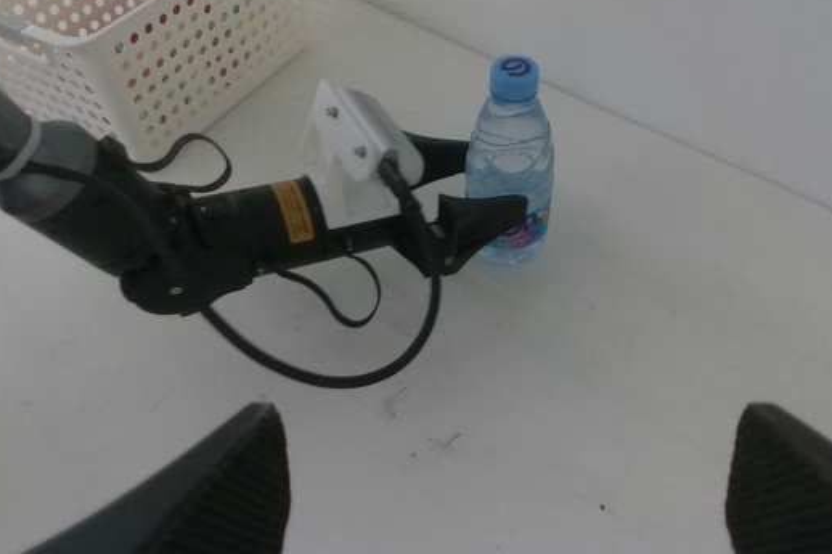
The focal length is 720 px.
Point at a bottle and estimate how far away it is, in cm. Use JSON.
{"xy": [509, 159], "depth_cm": 48.2}
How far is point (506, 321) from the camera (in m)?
0.532
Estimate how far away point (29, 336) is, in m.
0.515
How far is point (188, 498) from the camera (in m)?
0.085
